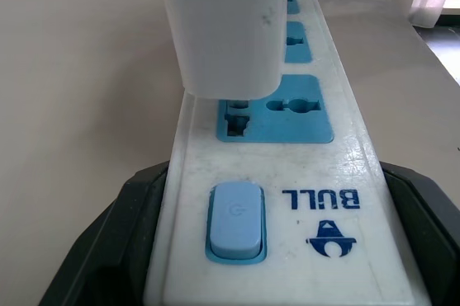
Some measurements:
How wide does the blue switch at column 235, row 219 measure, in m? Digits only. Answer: 0.013
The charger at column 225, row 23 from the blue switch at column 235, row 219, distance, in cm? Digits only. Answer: 4.1
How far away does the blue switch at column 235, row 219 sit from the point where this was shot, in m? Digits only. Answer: 0.072
